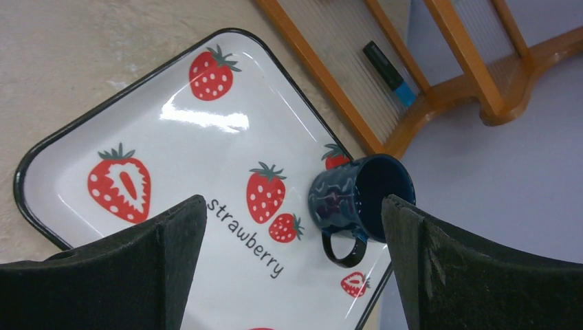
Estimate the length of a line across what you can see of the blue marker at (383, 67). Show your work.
True span: about 10.6 cm
Endpoints: (367, 45), (411, 103)
Apparent span = sqrt((411 - 367)^2 + (103 - 45)^2) = 73 px
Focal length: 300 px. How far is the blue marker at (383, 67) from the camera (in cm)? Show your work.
Depth = focal length * true span / apparent span = 300 * 10.6 / 73 = 43.6 cm
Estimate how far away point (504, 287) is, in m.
0.062
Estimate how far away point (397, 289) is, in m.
0.424
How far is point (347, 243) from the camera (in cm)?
37.1
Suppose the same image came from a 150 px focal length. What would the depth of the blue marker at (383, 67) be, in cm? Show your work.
Depth = focal length * true span / apparent span = 150 * 10.6 / 73 = 21.8 cm
